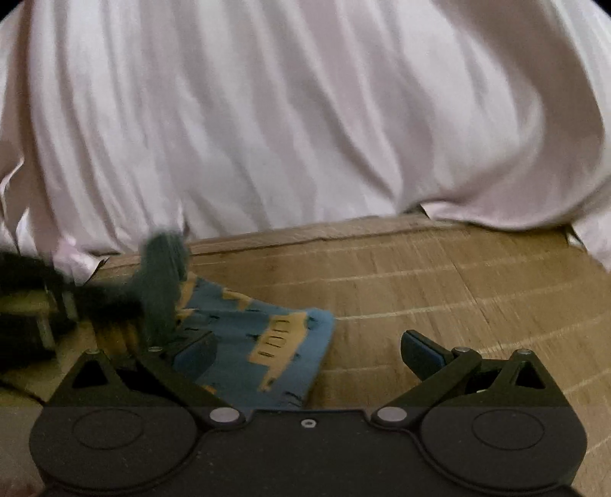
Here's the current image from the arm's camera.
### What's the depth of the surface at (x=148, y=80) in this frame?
about 36 centimetres

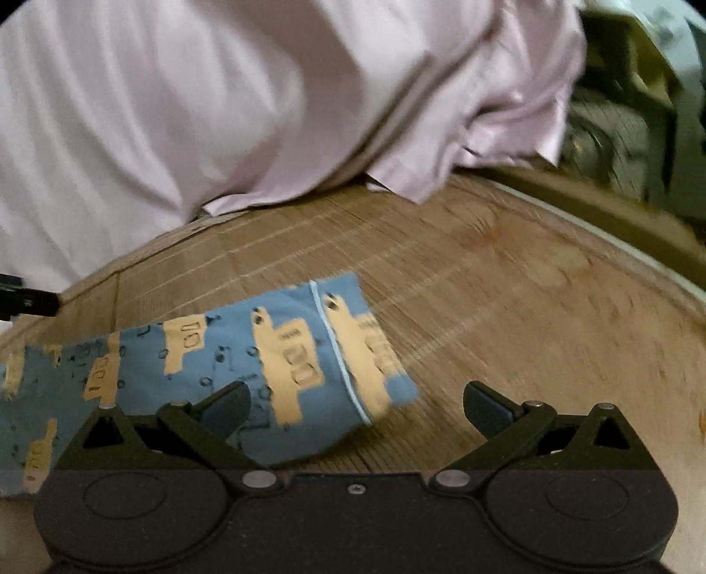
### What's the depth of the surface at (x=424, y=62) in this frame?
about 27 centimetres

